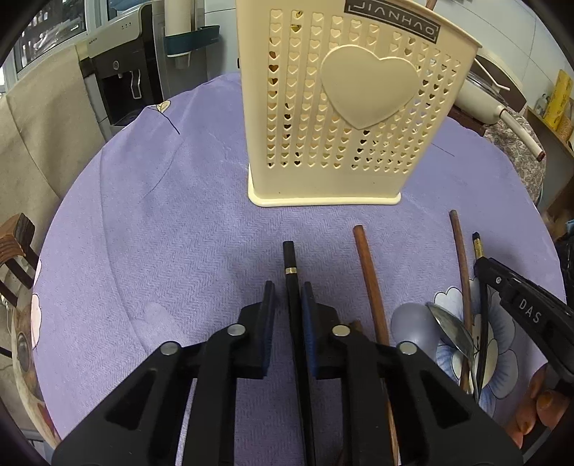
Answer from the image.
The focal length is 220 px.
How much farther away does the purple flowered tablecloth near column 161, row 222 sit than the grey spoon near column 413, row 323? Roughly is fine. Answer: approximately 3 cm
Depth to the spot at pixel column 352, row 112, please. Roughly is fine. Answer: approximately 10 cm
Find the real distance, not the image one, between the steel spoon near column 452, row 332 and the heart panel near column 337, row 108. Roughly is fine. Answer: approximately 16 cm
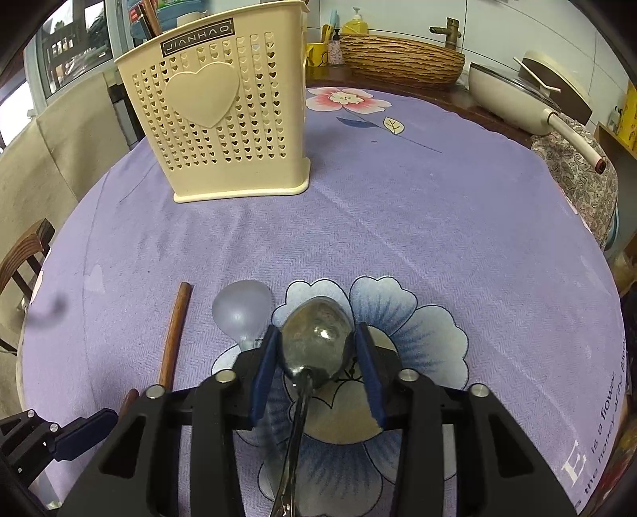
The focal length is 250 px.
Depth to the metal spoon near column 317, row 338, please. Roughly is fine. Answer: approximately 12 cm
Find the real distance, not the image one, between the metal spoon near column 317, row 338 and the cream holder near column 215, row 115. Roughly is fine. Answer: approximately 16 cm
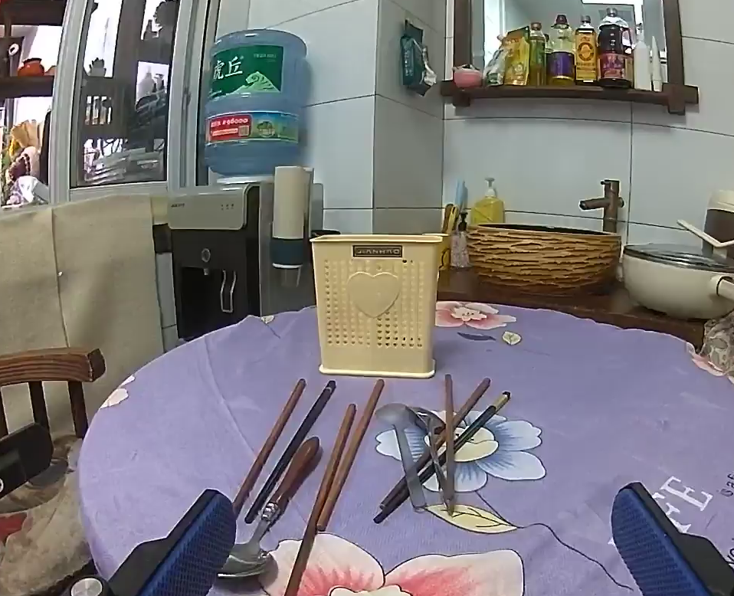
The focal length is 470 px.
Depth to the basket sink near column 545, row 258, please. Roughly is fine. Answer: approximately 94 cm
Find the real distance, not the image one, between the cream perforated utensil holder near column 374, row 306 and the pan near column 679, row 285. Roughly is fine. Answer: approximately 63 cm
